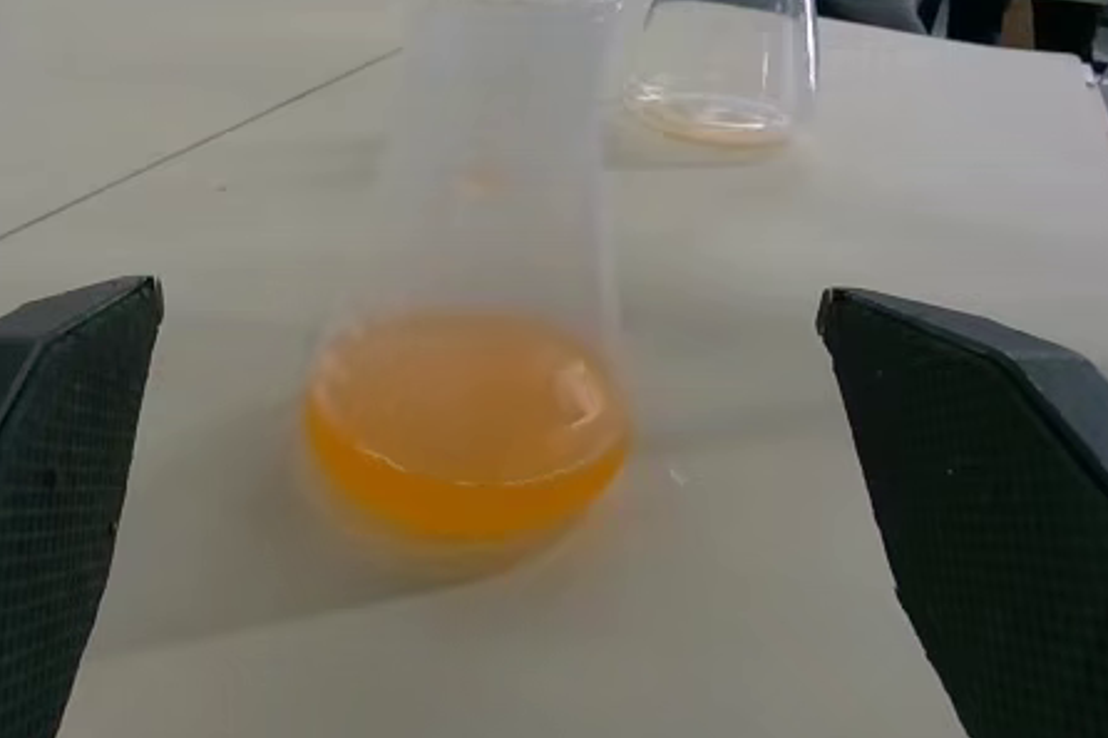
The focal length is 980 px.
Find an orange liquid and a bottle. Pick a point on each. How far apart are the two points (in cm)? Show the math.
Orange liquid: at (450, 460), depth ≈ 22.5 cm
Bottle: at (699, 83), depth ≈ 45.3 cm
Gap across the image ≈ 17.5 cm
Depth gap = 45.3 − 22.5 = 22.8 cm
Distance = √(gap across the image² + depth gap²) = √(17.5² + 22.8²) = 28.7 cm
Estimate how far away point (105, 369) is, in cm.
8.5
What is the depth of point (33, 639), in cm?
7.0
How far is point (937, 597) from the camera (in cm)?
7.9
